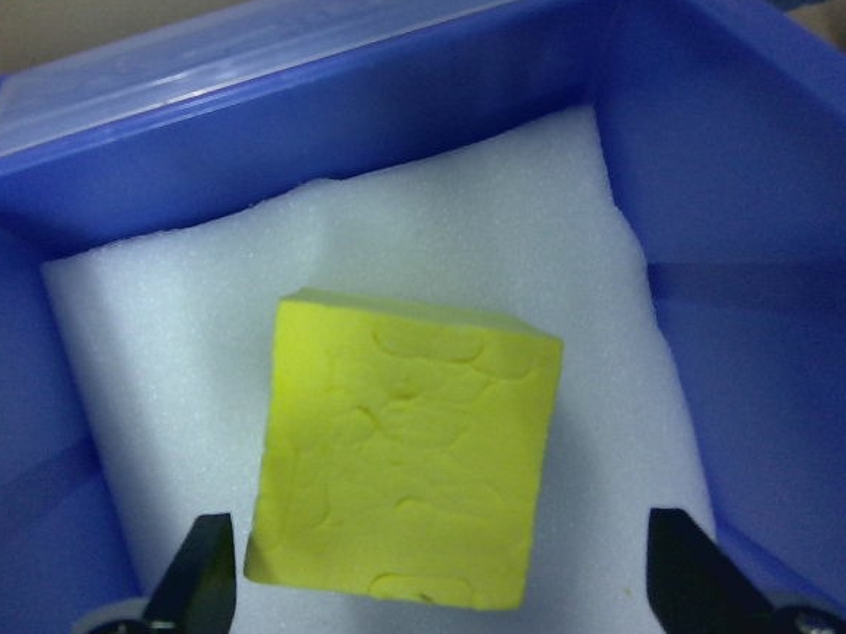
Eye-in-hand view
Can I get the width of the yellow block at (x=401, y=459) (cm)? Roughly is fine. 6 cm
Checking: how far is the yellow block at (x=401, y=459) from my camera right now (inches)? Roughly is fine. 6 in
